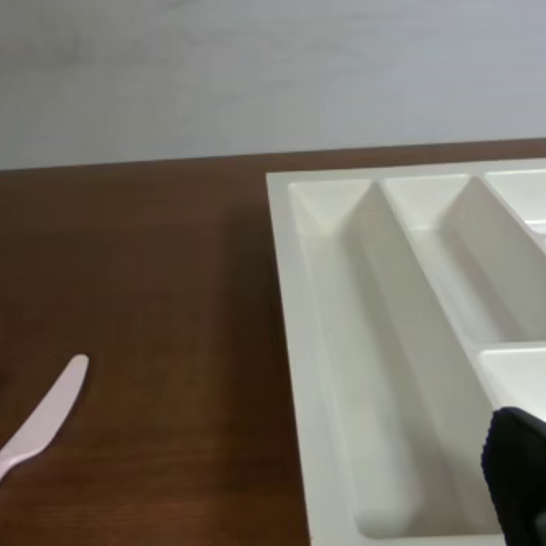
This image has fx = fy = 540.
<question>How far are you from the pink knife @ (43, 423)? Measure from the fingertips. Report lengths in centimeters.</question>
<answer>25.0 centimeters</answer>
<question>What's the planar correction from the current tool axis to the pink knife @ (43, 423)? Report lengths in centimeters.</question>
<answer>left by 11.2 centimeters, down by 15.3 centimeters</answer>
